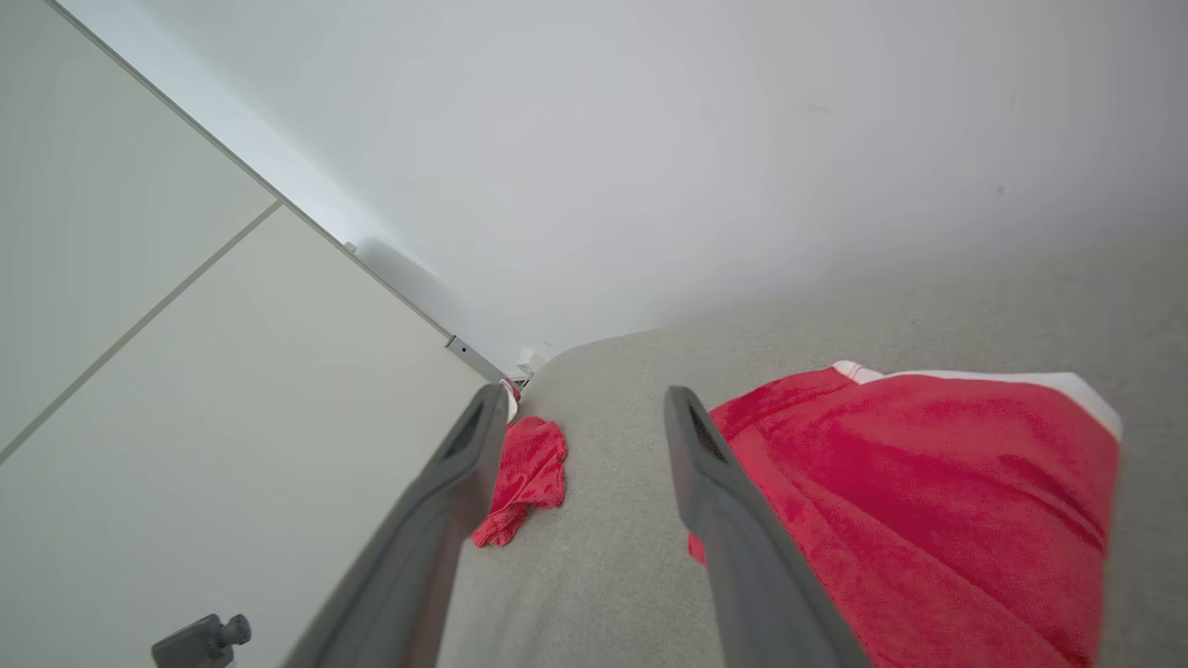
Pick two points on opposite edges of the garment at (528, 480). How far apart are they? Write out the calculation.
True size ≈ 13.6 cm
Endpoints: (509, 540), (548, 422)
Apparent size = sqrt((548 - 509)^2 + (540 - 422)^2) = 124 px
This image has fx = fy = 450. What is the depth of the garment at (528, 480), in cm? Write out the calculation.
Distance from the camera = focal length * true size / apparent size = 450 * 13.6 / 124 = 49.4 cm
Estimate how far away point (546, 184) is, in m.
0.720
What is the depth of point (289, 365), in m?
0.827
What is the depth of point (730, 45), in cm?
48.0
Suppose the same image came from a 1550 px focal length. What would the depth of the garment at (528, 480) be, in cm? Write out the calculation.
Distance from the camera = focal length * true size / apparent size = 1550 * 13.6 / 124 = 170.0 cm
